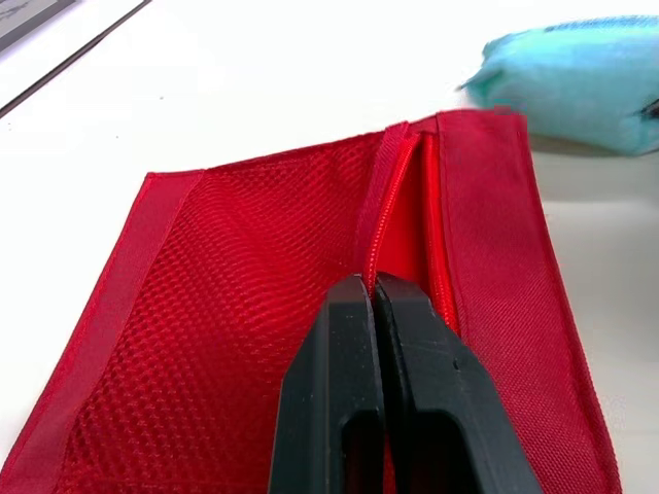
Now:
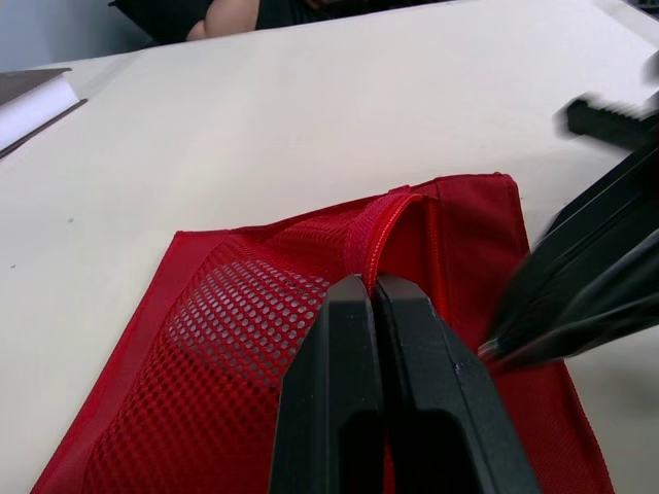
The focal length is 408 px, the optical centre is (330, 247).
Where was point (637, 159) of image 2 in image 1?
out of view
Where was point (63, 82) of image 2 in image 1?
out of view
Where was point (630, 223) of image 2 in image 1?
out of view
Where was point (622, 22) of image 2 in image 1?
out of view
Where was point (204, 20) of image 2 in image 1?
out of view
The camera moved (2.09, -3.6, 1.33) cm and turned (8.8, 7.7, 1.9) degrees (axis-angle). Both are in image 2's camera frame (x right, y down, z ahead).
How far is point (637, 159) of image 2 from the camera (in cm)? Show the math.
Match in image 1: out of view, so can't triangulate
Estimated depth ≈ 10.6 cm
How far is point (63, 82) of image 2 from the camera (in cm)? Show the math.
Match in image 1: out of view, so can't triangulate
Estimated depth ≈ 42.2 cm
